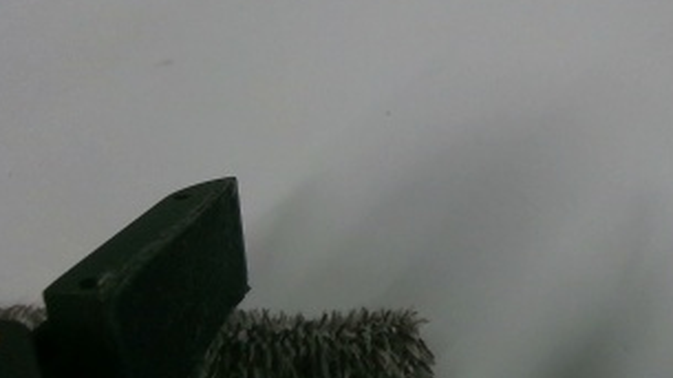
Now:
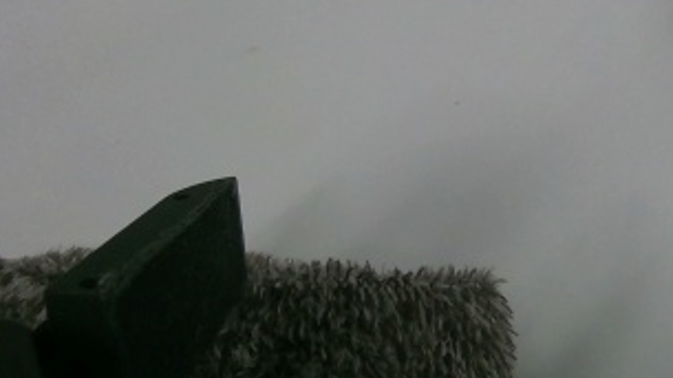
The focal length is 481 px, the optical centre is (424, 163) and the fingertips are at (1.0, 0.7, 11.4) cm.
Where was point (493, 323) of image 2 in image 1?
[409, 373]
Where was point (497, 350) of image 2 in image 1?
out of view
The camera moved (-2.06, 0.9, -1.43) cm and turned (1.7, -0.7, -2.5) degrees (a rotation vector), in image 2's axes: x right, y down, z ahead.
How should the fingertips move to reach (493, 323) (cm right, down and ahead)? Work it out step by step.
Same point in image 1: (409, 373)
Lens distortion: small
Corrected for the turn = (409, 373) rotated by (-1.7, 0.7, 2.5) degrees = (405, 389)
Shift in x = 405 - 493 = -88 px
Pixels from centre = 405 - 424 = -19 px
Depth = (focal length · move right - pixels from centre · move ahead) / shift = (481 · (-2.06) - (-19) · (-1.43)) / (-88) = (-990.86 - 27.17) / (-88) = -1018.03 / (-88) = 11.6 cm
Right of the camera = (x - centre x) · depth / focal length = (493 - 424) · 11.6 / 481 = 1.7 cm
Down from the camera = (y - centre y) · depth / focal length = (323 - 163) · 11.6 / 481 = 3.9 cm
Offset = (right, down, depth) - fingertips = (1.7, 3.9, 11.6) - (1.0, 0.7, 11.4) = (0.7, 3.2, 0.2) cm
Would closing now pinch that exact spot? no
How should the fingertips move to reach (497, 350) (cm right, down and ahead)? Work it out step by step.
Same point in image 1: out of view, so can't triangulate
Depth ≈ 11.8 cm
Right of the camera = (x - centre x) · depth / focal length = (497 - 424) · 11.8 / 481 = 1.8 cm
Down from the camera = (y - centre y) · depth / focal length = (350 - 163) · 11.8 / 481 = 4.6 cm
Offset = (right, down, depth) - fingertips = (1.8, 4.6, 11.8) - (1.0, 0.7, 11.4) = (0.8, 3.9, 0.4) cm
Would closing now pinch that exact spot? no
